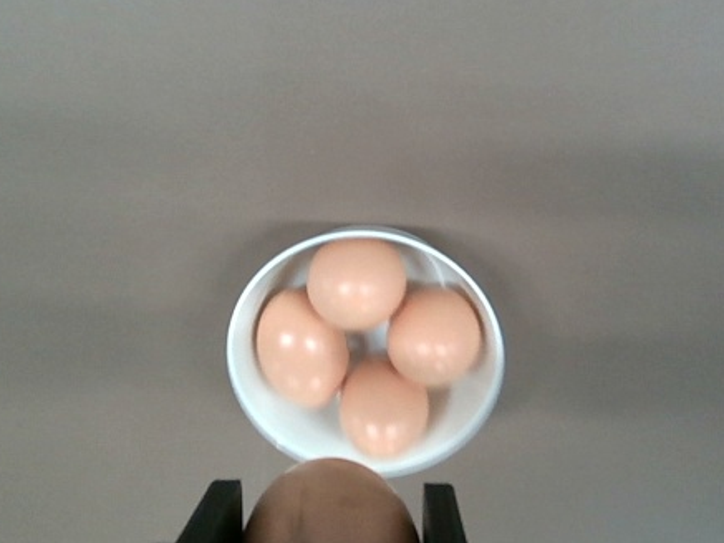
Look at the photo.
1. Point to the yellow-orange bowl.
I don't see the yellow-orange bowl anywhere in the frame.
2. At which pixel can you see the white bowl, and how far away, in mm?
[236, 346], 284 millimeters
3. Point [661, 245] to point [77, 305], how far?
287 millimeters
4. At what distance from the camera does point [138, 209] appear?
305 millimeters
